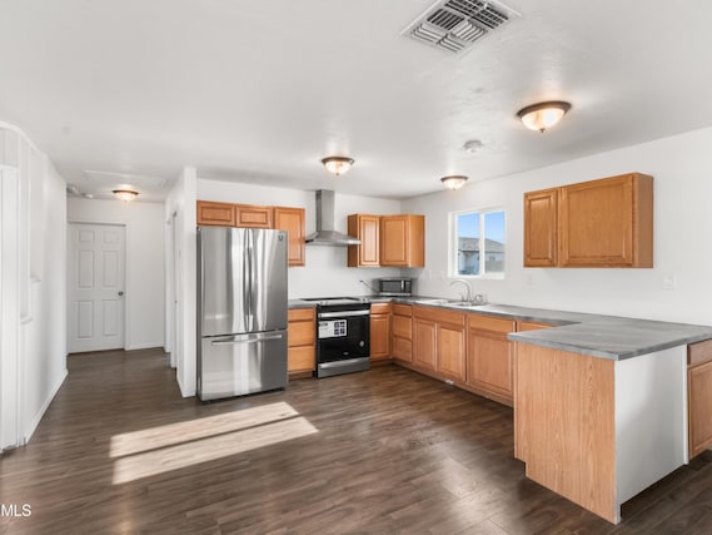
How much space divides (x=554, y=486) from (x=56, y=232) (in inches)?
204

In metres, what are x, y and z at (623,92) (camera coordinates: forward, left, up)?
(2.35, -1.60, 1.05)

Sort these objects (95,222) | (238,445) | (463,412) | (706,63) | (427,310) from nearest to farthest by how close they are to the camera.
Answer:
(706,63) → (238,445) → (463,412) → (427,310) → (95,222)

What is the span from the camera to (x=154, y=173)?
425 cm

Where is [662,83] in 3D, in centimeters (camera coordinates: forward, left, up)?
(225, -175, 106)

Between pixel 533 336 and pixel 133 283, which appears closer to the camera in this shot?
pixel 533 336

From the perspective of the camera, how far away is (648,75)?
85.0 inches

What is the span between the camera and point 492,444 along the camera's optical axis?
2.95 metres

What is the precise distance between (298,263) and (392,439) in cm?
256

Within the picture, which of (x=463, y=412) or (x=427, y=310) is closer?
(x=463, y=412)

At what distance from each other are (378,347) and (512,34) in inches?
157

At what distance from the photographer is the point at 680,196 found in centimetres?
315

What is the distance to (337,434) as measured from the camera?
309 cm

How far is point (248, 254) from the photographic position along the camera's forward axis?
3973mm

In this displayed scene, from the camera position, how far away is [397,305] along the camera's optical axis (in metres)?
5.19

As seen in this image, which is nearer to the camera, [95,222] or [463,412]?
[463,412]

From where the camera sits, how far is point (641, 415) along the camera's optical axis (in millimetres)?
2254

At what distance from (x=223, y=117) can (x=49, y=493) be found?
2.62 m

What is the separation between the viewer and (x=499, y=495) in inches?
90.1

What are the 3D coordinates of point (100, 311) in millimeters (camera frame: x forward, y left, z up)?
(5910, 4077, -696)

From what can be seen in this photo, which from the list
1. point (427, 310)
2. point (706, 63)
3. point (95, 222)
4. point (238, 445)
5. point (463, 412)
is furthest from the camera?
point (95, 222)

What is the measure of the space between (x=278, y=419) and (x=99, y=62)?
9.55 ft

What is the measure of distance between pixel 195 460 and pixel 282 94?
8.30 ft
